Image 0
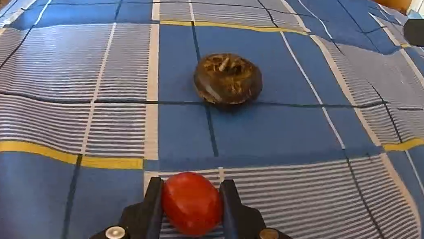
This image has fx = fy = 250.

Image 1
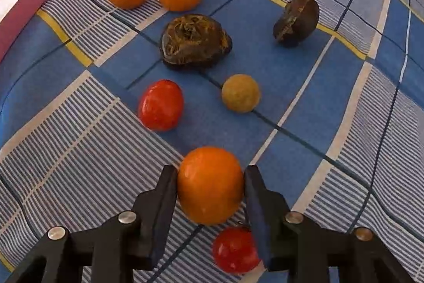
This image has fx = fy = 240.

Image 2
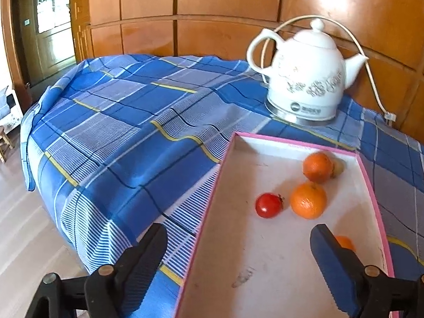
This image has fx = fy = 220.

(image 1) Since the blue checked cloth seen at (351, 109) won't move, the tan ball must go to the right in the image to meet it.
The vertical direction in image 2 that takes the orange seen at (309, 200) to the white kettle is up.
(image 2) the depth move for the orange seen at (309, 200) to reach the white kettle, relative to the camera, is farther
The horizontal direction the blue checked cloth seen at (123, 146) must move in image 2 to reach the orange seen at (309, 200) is right.
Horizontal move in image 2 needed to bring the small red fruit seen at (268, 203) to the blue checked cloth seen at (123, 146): left.
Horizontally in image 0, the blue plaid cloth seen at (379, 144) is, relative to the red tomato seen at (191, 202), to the right.
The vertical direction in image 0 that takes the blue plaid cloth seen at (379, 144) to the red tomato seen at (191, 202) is down.
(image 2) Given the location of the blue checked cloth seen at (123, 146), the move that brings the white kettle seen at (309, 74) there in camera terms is 285 millimeters to the left, 125 millimeters down and 48 millimeters back.
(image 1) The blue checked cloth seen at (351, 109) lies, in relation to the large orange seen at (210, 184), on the right side of it in the image.
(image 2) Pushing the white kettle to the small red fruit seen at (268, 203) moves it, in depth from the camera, closer
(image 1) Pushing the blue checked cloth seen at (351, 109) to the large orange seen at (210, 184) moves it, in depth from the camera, closer
